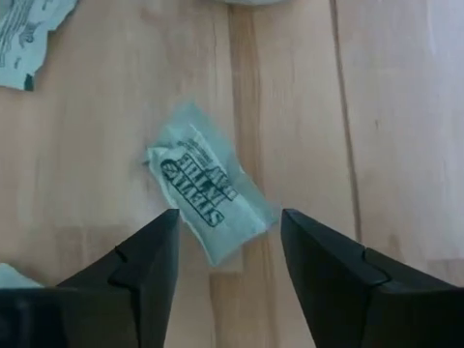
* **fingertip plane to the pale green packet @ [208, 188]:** 1.3 cm
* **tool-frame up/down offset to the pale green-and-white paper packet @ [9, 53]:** 5.6 cm up
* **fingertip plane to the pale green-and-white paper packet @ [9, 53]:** 3.9 cm
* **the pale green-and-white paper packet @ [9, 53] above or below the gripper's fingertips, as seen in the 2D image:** above
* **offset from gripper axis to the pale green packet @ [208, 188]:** 1.0 cm left / 0.9 cm up
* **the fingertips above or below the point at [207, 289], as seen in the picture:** above
